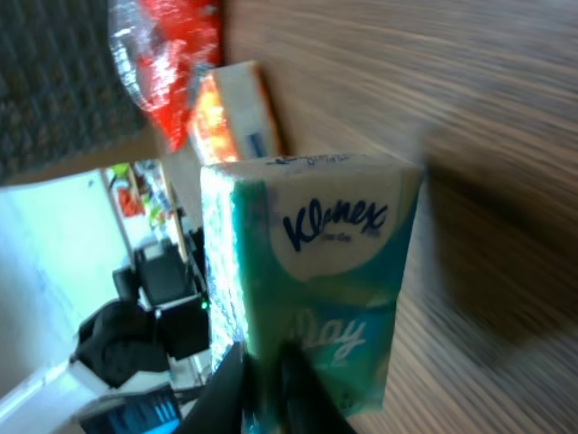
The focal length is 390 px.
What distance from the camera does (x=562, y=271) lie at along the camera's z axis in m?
0.08

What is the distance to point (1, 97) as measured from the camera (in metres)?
0.44

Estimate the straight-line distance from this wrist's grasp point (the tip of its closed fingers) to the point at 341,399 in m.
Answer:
0.02

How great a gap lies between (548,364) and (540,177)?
0.144 ft

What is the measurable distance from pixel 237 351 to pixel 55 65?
1.654ft

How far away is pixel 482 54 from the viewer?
0.08 meters

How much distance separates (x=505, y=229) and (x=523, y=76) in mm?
33

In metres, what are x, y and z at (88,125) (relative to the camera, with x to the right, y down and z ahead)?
(-0.273, -0.124, 0.514)

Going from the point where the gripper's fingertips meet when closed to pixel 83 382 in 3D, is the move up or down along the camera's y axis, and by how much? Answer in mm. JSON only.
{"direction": "down", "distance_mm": 128}

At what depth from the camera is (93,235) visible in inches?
102.55

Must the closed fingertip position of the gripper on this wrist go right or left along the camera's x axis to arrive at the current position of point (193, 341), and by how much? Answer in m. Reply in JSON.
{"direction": "left", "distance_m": 0.095}

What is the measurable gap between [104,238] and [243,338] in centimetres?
285.5

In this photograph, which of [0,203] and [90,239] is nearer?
[0,203]

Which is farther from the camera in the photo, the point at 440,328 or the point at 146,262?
the point at 146,262

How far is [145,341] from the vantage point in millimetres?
381

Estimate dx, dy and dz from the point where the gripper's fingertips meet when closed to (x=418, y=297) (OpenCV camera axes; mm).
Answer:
(48, -9, 35)

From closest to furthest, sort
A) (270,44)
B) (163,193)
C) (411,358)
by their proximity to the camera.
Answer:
1. (411,358)
2. (270,44)
3. (163,193)

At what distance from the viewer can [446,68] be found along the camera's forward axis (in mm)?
93

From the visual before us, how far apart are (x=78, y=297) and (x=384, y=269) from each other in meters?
3.09

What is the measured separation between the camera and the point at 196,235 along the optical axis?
53.8 centimetres

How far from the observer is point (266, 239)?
0.08 metres

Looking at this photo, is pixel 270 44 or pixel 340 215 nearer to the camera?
pixel 340 215

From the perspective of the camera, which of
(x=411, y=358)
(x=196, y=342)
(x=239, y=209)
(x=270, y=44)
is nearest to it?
(x=239, y=209)

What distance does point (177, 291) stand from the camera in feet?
8.69

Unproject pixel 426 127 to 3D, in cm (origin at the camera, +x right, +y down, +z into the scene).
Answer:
(3.6, -2.3, 10.4)

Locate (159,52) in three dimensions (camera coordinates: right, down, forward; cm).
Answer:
(-8.0, -10.2, 23.7)

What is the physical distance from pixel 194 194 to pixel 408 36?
1.499 ft
